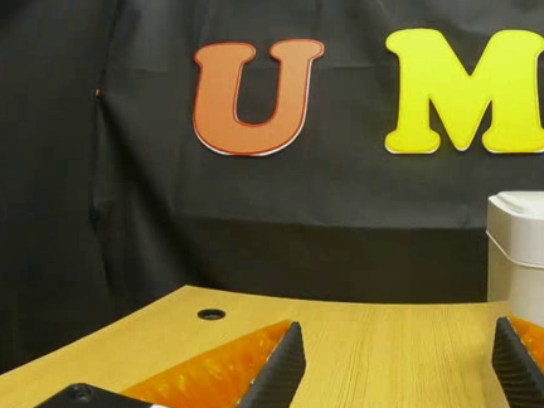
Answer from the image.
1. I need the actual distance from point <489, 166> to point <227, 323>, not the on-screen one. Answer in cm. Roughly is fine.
57 cm.
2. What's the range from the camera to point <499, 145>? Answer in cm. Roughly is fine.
67 cm.
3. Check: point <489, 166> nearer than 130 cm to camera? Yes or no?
Yes.
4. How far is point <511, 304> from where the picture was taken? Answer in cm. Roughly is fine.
26 cm.
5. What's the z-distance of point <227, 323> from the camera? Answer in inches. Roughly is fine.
25 in.
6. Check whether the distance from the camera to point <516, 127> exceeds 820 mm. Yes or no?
No.
